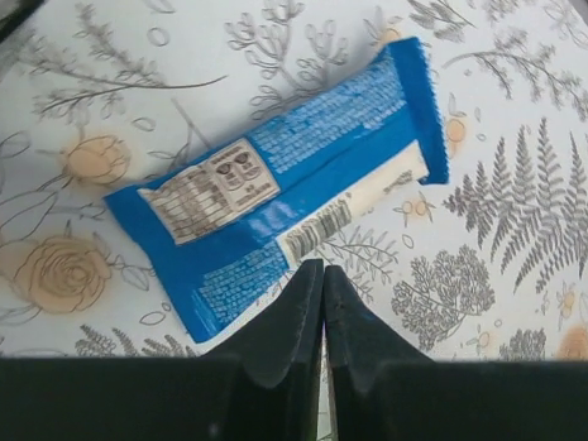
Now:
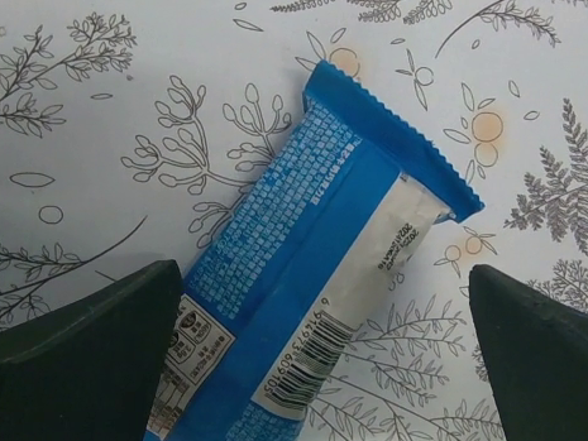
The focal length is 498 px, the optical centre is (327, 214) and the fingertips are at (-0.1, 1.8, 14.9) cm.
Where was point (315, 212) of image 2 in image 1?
[363, 133]
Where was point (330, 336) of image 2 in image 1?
[339, 220]
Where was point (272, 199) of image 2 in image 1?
[338, 107]
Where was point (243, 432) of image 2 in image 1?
[256, 259]
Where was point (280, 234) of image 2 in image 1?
[333, 134]
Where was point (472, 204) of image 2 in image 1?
[442, 178]
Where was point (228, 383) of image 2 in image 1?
[264, 220]
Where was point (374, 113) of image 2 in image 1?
[422, 89]
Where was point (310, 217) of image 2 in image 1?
[359, 135]
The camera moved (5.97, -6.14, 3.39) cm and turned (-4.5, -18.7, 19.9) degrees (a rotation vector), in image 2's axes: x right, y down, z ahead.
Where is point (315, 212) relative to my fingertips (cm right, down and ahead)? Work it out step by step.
Same point in image 1: (363, 133)
Lens distortion: small
Corrected for the turn = (363, 133) rotated by (4.5, 18.7, -19.9) degrees = (494, 47)
Disparity in x = 494 − 315 = 179 px
Pixels from centre = 494 − 327 = 167 px
Depth = (focal length × move right − pixels from centre × move ahead) / disparity = (498 × 5.97 − 167 × 3.39) / 179 = (2973.06 − 566.13) / 179 = 2406.93 / 179 = 13.4 cm
Right of the camera = (x − centre x) × depth / focal length = (315 − 327) × 13.4 / 498 = -0.3 cm
Down from the camera = (y − centre y) × depth / focal length = (212 − 214) × 13.4 / 498 = -0.1 cm
Offset = (right, down, depth) − fingertips = (-0.3, -0.1, 13.4) − (-0.1, 1.8, 14.9) = (-0.2, -1.9, -1.5) cm
Between the fingers? no
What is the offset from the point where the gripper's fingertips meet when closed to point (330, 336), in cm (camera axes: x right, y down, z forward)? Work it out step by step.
Same point in image 1: (339, 220)
Lens distortion: small
Corrected for the turn = (339, 220) rotated by (4.5, 18.7, -19.9) degrees = (500, 146)
Disparity in y = 146 − 336 = -190 px
Pixels from centre = 146 − 214 = -68 px
Depth = (focal length × move down − pixels from centre × move ahead) / disparity = (498 × (-6.14) − (-68) × 3.39) / (-190) = (-3057.72 − (-230.52)) / (-190) = -2827.2 / (-190) = 14.9 cm
Right of the camera = (x − centre x) × depth / focal length = (330 − 327) × 14.9 / 498 = 0.1 cm
Down from the camera = (y − centre y) × depth / focal length = (336 − 214) × 14.9 / 498 = 3.7 cm
Offset = (right, down, depth) − fingertips = (0.1, 3.7, 14.9) − (-0.1, 1.8, 14.9) = (0.2, 1.9, 0.0) cm
Between the fingers? maybe
